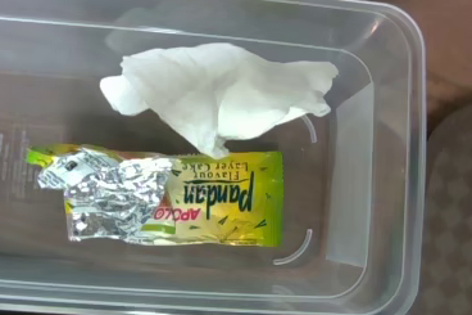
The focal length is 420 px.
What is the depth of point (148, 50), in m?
0.205
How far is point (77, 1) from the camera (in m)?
0.179
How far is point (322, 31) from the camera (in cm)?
18.5
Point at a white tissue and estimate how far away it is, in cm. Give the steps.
Pixel: (223, 94)
Edge pixels: (105, 78), (299, 115)
Size in the image = √((299 - 105)² + (115 - 78)²) = 197 px
Actual size ≈ 10.4 cm
Depth = focal length · actual size / size in the image = 420 · 10.4 / 197 = 22.2 cm
